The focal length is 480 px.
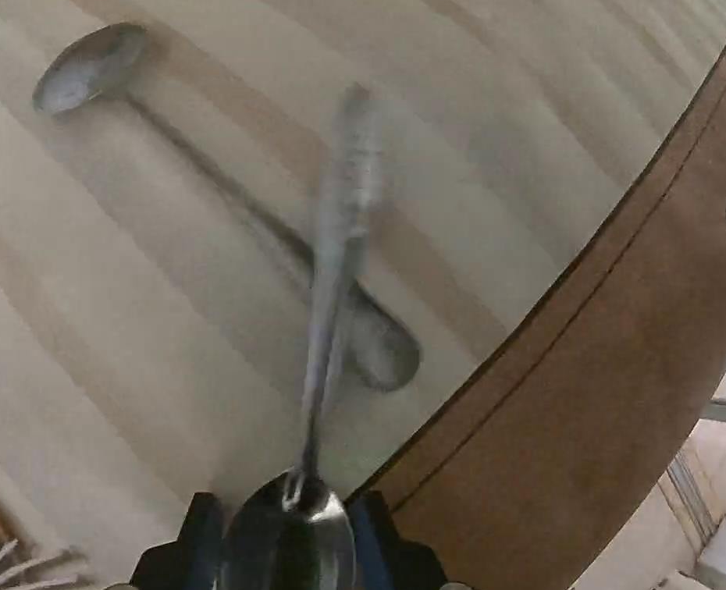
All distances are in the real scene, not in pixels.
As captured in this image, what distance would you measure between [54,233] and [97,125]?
0.035m

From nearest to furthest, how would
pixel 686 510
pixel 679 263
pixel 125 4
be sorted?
pixel 125 4 → pixel 679 263 → pixel 686 510

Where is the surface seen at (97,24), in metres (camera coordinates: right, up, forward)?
(-0.081, 0.095, 0.124)

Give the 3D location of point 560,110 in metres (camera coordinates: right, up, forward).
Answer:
(0.068, 0.064, 0.145)

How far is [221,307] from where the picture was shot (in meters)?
0.119

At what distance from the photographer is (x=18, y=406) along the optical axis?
10.5 centimetres

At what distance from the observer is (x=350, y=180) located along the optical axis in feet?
0.421

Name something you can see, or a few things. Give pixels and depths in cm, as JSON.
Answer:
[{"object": "striped tablecloth", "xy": [47, 318], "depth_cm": 11.0}, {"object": "metal spoon", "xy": [290, 576], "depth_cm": 10.0}]

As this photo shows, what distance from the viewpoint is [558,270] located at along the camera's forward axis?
0.448 ft

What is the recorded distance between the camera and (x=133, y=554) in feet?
0.345

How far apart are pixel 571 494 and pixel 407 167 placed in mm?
108

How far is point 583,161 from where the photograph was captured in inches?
5.67

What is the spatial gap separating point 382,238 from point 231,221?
40mm

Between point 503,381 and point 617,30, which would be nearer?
point 503,381

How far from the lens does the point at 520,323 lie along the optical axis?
0.132 metres

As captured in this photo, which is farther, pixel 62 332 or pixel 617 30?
pixel 617 30

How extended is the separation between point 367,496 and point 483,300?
0.061 metres

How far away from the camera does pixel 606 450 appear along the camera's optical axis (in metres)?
0.133
